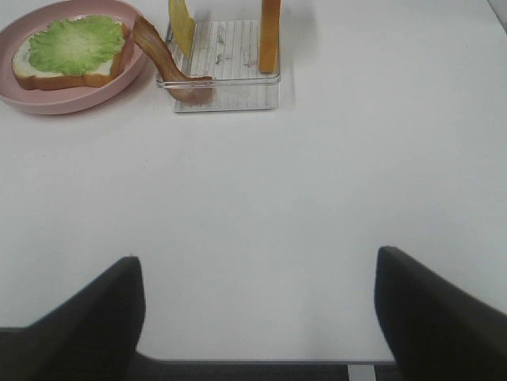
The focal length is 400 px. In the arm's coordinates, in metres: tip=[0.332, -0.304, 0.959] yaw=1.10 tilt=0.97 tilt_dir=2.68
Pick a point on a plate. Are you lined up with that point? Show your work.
Plate: pixel (64, 101)
Spot straight below the gripper: (250, 380)
Offset right in the image ≈ -0.200 m
Offset up in the image ≈ 0.269 m
Image right, in the arm's axes = (cos(yaw), sin(yaw)) = (cos(1.10), sin(1.10)) = (0.454, 0.891)
Image up, in the arm's axes = (-sin(yaw), cos(yaw)) = (-0.891, 0.454)
Move = offset right · image right + offset up · image up = -0.200 · (0.454, 0.891) + 0.269 · (-0.891, 0.454) = (-0.330, -0.056) m
Target = tip + move = (0.332, -0.304) + (-0.330, -0.056) = (0.002, -0.360) m
Distance to move = √((-0.330)² + (-0.056)²) = 0.335 m
Lined up (within 0.02 m)? 0.335 ≥ 0.02, so no
